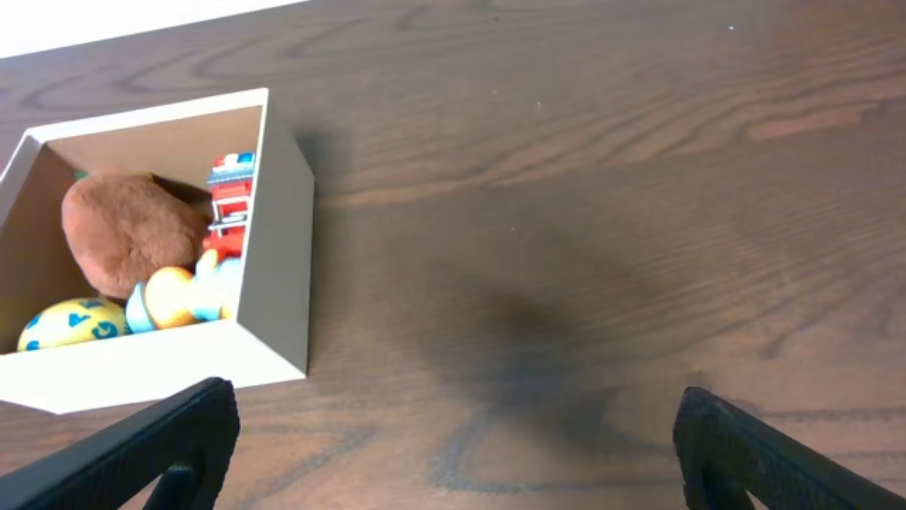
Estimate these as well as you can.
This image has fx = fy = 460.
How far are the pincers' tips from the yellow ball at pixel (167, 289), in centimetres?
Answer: 28.6
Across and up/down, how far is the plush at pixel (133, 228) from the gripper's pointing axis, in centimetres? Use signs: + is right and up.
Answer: [-21.6, -4.3]
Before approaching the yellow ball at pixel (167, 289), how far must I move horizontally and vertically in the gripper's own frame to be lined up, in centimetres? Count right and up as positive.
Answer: [-19.1, -7.9]
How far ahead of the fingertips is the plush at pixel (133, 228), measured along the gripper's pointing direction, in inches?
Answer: 8.5
